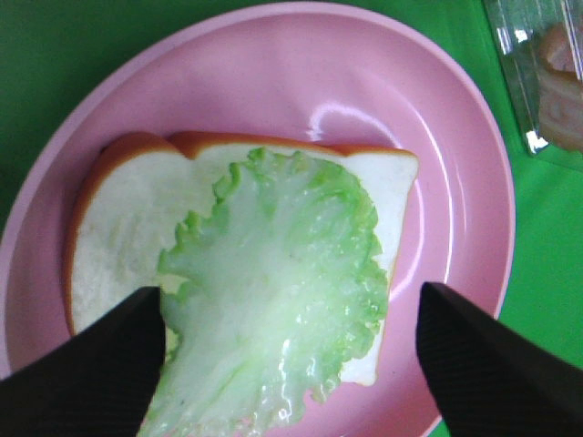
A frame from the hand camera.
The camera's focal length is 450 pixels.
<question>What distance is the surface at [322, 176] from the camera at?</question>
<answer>Approximately 16.8 centimeters.</answer>
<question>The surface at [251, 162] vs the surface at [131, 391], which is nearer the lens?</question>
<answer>The surface at [131, 391].</answer>
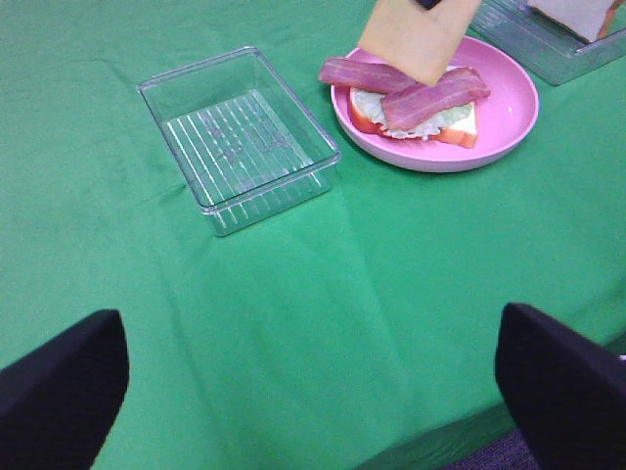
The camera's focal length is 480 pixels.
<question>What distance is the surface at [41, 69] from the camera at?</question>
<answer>Approximately 58.6 centimeters.</answer>
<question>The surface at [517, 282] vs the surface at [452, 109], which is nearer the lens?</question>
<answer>The surface at [517, 282].</answer>
